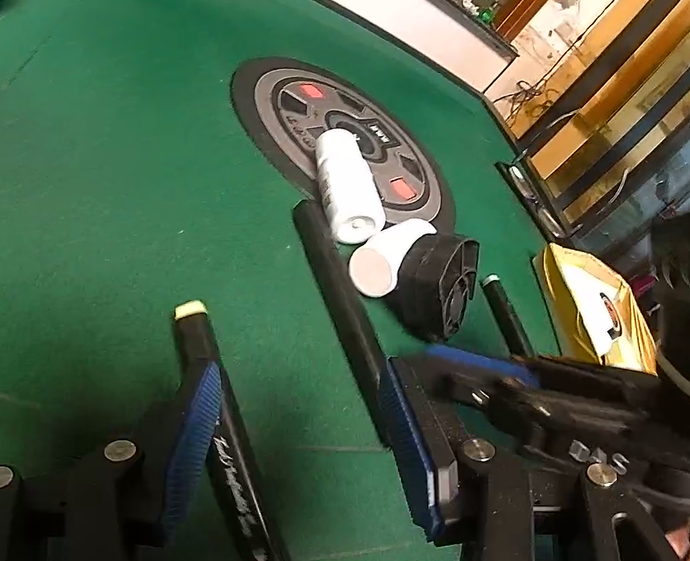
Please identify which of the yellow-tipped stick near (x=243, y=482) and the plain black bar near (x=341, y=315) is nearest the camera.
The yellow-tipped stick
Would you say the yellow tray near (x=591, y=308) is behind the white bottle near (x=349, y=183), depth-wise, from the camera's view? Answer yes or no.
Yes
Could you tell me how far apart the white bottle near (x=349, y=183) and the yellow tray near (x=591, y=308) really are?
296 mm
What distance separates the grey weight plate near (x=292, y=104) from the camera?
305 mm
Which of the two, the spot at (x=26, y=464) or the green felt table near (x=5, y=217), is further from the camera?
The green felt table near (x=5, y=217)
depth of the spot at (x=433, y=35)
1341 mm
